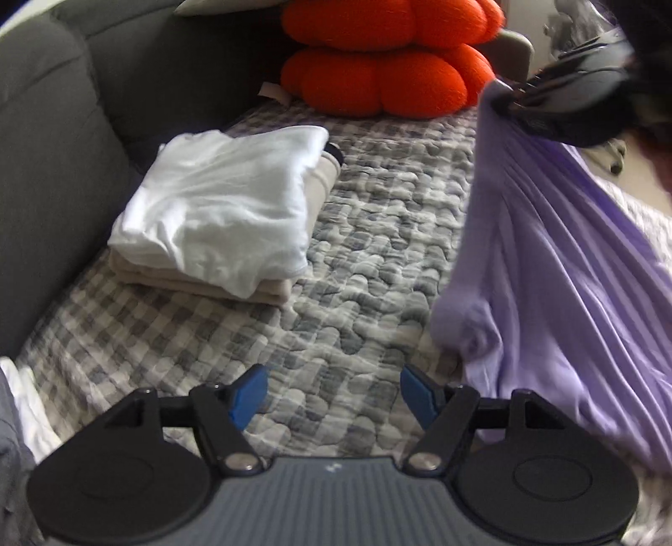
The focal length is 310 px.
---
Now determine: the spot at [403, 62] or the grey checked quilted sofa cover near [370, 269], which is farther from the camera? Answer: Comparing the grey checked quilted sofa cover near [370, 269] and the spot at [403, 62], the more distant object is the spot at [403, 62].
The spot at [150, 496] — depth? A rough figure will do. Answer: The distance between the lens and the spot at [150, 496] is 2 inches.
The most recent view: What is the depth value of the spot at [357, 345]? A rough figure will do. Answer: The spot at [357, 345] has a depth from the camera of 8 inches.
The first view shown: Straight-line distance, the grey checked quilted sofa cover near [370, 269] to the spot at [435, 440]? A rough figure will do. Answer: The direct distance between the grey checked quilted sofa cover near [370, 269] and the spot at [435, 440] works out to 7 inches.
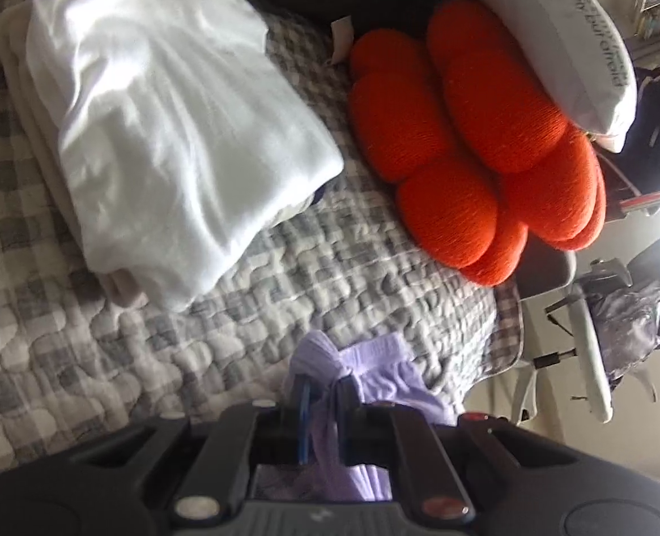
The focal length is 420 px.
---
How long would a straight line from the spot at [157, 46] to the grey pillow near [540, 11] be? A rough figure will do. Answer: In the real scene, the spot at [157, 46] and the grey pillow near [540, 11] are separated by 13 inches, point to point.
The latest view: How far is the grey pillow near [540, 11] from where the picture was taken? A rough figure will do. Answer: From where the picture was taken, the grey pillow near [540, 11] is about 12 inches away.
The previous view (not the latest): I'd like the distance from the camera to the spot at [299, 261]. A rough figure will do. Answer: The spot at [299, 261] has a depth from the camera of 8 inches.
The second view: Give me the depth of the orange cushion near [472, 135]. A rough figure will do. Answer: From where the picture was taken, the orange cushion near [472, 135] is about 16 inches away.
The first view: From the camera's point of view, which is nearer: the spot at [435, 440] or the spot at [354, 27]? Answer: Of the two, the spot at [435, 440] and the spot at [354, 27], the one nearest the camera is the spot at [435, 440].
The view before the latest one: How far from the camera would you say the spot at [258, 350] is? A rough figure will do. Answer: Looking through the camera, the spot at [258, 350] is about 8 inches away.
